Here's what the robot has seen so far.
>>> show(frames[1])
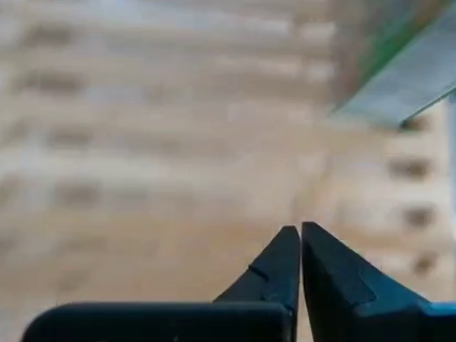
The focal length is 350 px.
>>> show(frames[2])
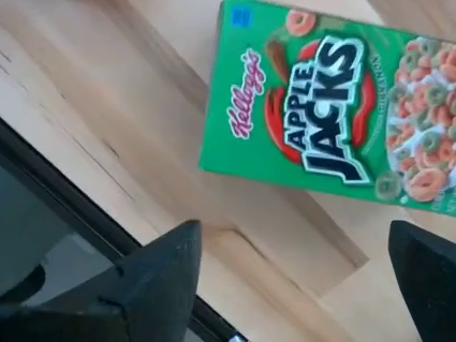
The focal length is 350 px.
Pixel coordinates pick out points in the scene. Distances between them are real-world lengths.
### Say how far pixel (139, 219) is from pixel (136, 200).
About 12 mm

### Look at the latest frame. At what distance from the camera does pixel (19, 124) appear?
About 203 mm

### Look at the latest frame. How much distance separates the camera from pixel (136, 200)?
About 207 mm

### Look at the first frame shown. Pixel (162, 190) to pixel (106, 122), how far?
About 139 mm

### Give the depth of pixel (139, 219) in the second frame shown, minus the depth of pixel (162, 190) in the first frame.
-38 mm

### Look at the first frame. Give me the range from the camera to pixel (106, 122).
About 350 mm

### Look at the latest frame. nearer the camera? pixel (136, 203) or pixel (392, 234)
Pixel (392, 234)

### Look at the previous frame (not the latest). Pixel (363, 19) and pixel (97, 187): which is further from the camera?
Pixel (97, 187)

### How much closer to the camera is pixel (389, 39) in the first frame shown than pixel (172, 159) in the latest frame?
54 mm

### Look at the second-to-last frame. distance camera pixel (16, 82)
About 356 mm

